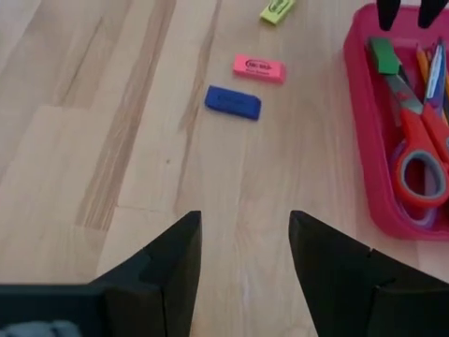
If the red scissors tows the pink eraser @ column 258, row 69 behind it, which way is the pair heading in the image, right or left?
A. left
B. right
B. right
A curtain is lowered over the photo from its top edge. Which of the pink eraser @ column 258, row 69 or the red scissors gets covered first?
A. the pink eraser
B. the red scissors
A. the pink eraser
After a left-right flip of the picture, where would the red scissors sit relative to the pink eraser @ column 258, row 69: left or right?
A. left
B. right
A. left
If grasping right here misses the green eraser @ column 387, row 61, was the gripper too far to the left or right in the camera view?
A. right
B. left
B. left
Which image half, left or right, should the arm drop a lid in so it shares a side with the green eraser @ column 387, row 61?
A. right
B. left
A. right
